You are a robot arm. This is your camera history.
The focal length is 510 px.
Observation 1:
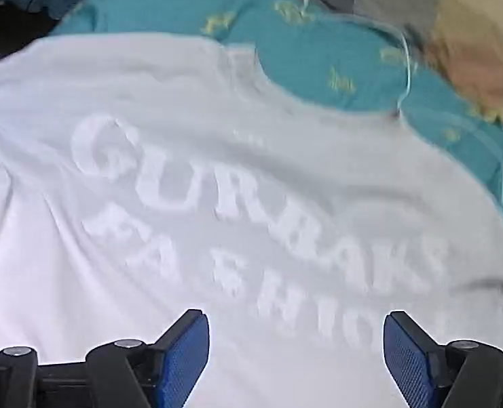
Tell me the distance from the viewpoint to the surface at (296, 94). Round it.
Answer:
23 in
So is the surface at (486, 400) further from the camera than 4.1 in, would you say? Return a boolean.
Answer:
false
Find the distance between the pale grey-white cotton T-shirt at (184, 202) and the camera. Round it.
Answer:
15 in
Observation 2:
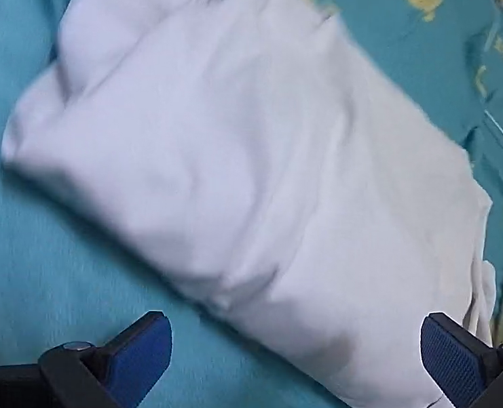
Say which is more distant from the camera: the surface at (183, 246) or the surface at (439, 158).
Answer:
the surface at (439, 158)
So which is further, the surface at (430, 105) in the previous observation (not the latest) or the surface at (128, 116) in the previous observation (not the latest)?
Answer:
the surface at (430, 105) in the previous observation (not the latest)
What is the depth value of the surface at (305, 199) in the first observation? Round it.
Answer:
17 in
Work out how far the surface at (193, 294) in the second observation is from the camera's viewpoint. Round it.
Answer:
8 in
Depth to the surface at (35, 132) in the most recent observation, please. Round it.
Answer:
7 in
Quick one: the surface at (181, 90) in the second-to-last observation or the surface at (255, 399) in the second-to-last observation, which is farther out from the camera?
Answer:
the surface at (181, 90) in the second-to-last observation
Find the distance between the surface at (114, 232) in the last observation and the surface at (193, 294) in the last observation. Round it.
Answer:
2 in
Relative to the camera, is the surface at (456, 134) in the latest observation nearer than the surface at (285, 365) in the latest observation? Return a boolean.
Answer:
false
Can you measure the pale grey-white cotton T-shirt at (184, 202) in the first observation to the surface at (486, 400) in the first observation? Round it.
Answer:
13 in
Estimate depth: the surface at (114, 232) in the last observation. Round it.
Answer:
7 in
